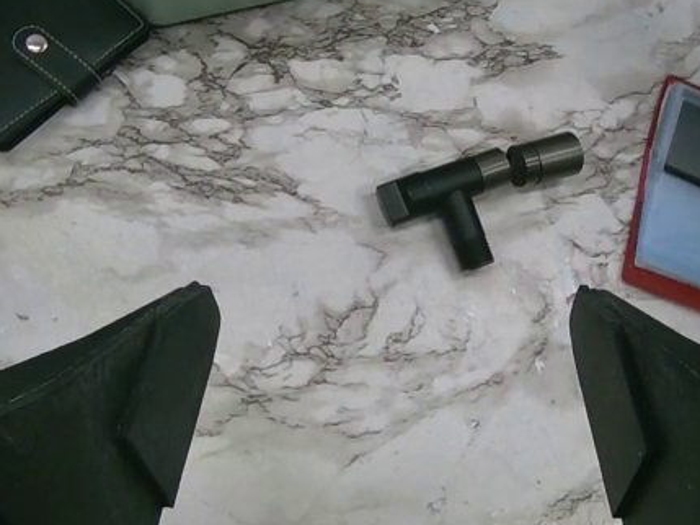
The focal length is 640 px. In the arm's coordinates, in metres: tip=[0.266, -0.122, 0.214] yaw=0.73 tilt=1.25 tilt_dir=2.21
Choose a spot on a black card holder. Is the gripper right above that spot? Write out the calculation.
Black card holder: pixel (22, 51)
Going straight down, the gripper lands at: (310, 393)
Error right in the image ≈ -0.158 m
Error up in the image ≈ 0.161 m
Image right, in the arm's axes = (cos(yaw), sin(yaw)) = (cos(0.73), sin(0.73)) = (0.745, 0.667)
Image up, in the arm's axes = (-sin(yaw), cos(yaw)) = (-0.667, 0.745)
Move = error right × image right + error up × image up = -0.158 × (0.745, 0.667) + 0.161 × (-0.667, 0.745) = (-0.225, 0.015) m
Target = tip + move = (0.266, -0.122) + (-0.225, 0.015) = (0.041, -0.107) m
Distance to move = √((-0.225)² + 0.015²) = 0.225 m
Lined up (within 0.02 m)? 0.225 ≥ 0.02, so no
